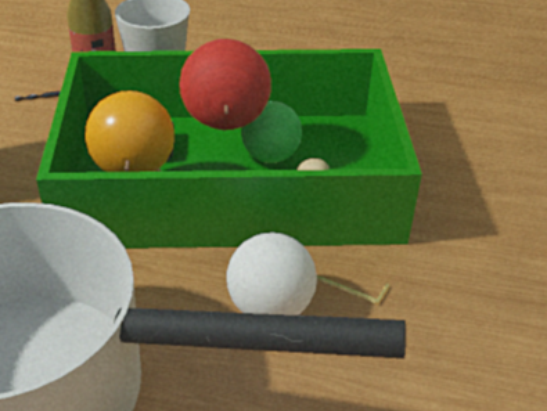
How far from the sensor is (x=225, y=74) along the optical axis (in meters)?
0.65

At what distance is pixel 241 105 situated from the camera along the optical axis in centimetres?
66.6

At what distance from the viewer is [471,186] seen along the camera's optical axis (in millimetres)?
729

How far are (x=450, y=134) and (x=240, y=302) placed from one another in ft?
1.10

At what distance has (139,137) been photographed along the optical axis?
62.6 centimetres

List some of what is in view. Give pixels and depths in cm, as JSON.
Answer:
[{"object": "ball", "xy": [272, 276], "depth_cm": 54.9}, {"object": "pot", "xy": [31, 324], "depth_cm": 57.7}]

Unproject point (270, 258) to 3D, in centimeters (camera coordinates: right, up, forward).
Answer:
(-0.2, -3.7, 55.4)

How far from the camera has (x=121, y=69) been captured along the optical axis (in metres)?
0.76

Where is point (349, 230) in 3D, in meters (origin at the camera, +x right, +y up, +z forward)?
(0.063, -0.021, 0.650)

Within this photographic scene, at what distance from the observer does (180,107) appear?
0.79 meters

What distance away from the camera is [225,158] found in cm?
74.6

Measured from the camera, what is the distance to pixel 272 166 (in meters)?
0.74
